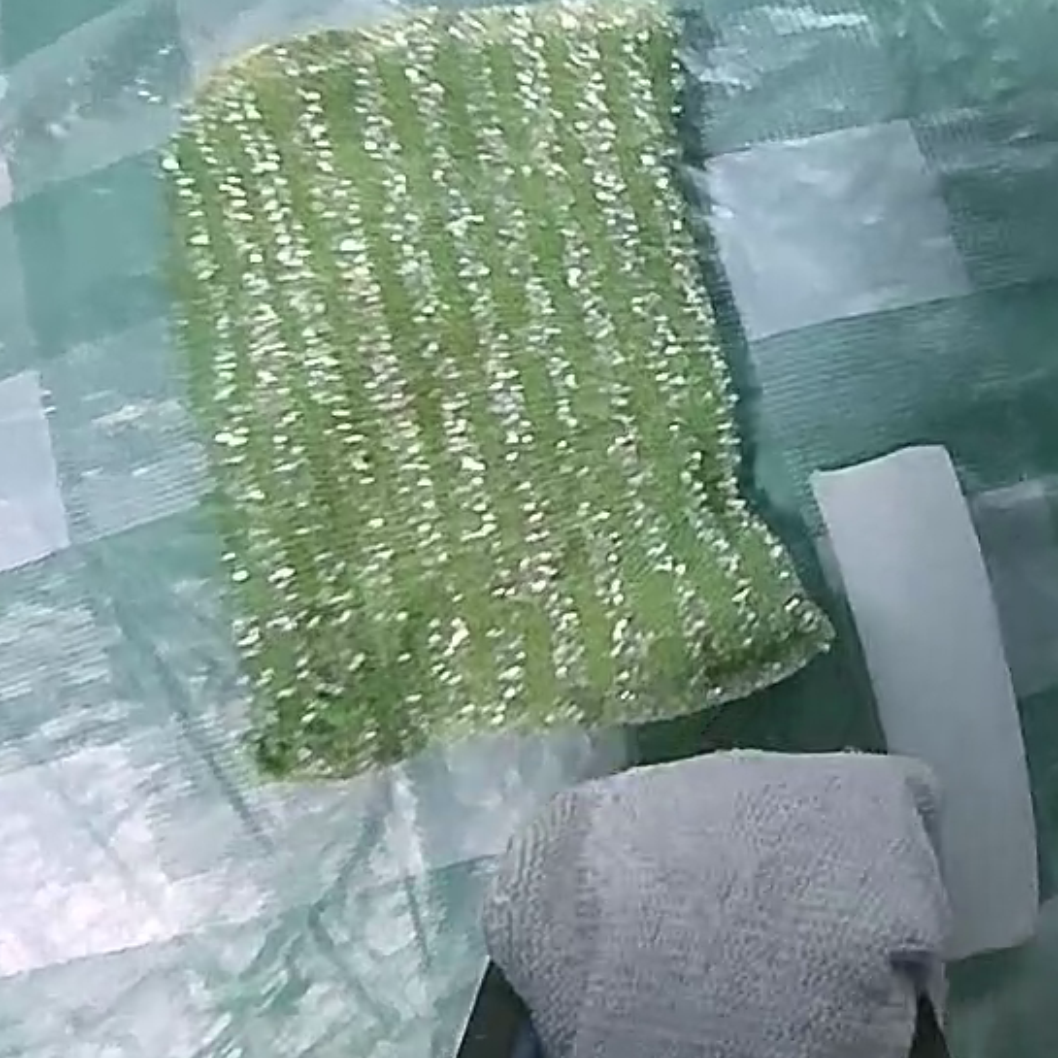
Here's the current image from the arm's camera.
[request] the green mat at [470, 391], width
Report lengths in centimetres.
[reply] approx. 7.2 centimetres
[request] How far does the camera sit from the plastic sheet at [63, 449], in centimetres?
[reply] approx. 15.8 centimetres
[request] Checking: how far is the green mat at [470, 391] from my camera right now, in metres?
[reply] approx. 0.148 metres
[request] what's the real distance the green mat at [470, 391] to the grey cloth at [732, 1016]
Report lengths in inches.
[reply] approx. 3.5 inches
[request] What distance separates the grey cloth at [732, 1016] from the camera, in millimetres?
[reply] approx. 94 millimetres
